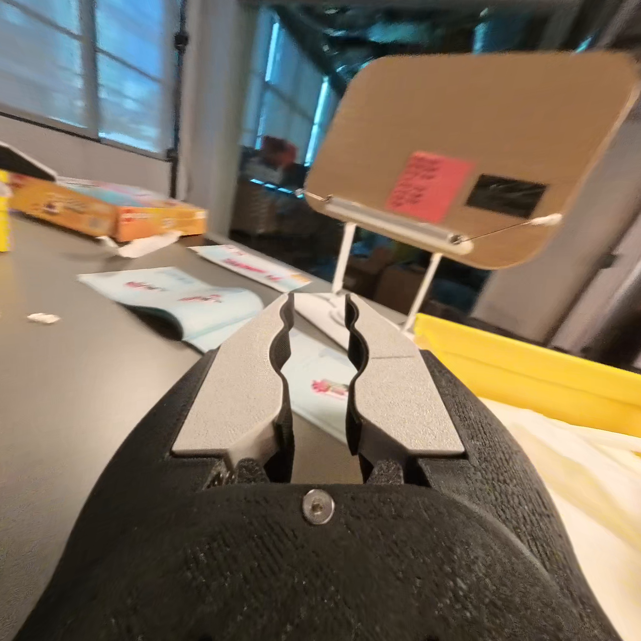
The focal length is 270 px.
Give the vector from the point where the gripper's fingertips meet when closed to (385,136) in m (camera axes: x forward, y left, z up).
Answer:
(0.228, -0.093, 0.247)

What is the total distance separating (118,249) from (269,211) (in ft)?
13.08

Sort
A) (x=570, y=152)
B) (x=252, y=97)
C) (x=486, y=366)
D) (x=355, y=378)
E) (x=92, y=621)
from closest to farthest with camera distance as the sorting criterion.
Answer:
(x=92, y=621)
(x=355, y=378)
(x=486, y=366)
(x=570, y=152)
(x=252, y=97)

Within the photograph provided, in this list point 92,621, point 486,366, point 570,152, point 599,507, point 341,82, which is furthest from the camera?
point 341,82

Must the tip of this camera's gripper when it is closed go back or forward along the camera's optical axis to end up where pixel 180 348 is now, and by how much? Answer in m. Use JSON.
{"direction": "forward", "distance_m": 0.107}

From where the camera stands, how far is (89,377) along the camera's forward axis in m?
0.20

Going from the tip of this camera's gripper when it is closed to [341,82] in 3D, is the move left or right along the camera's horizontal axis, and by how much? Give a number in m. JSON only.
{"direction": "right", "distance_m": 0.383}

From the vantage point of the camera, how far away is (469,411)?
0.07 meters

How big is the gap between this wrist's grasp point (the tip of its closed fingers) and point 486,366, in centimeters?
18.2

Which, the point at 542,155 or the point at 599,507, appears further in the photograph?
the point at 542,155

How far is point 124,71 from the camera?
2499 mm

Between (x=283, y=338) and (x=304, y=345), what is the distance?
22.3cm

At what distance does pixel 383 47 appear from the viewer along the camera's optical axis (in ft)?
11.17

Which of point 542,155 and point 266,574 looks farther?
point 542,155

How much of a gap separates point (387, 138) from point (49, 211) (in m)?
0.54

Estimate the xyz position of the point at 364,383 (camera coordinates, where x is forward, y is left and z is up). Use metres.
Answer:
(0.082, -0.013, -0.019)

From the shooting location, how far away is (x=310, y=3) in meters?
2.50

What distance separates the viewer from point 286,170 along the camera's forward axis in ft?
12.97

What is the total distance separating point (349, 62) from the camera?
384.7 centimetres

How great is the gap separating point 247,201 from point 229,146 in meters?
0.67

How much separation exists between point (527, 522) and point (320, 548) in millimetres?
40

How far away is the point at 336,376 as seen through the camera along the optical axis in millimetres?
291

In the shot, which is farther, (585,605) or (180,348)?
(180,348)

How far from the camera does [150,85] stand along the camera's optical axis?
271.5 cm

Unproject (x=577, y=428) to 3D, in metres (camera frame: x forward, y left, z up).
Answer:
(0.190, -0.182, -0.077)

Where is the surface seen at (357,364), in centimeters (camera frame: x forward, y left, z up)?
(10.6, -1.5, -1.7)

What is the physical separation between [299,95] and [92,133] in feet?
11.01
